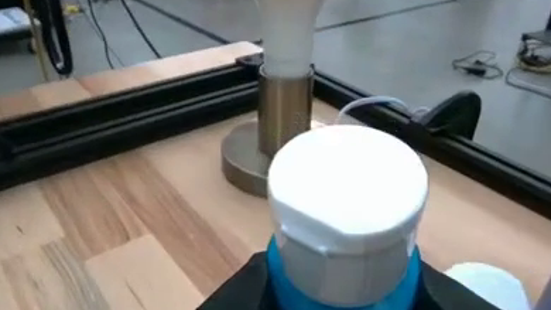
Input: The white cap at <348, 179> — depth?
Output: 8.1 cm
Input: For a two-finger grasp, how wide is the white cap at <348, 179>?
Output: 2.5 cm
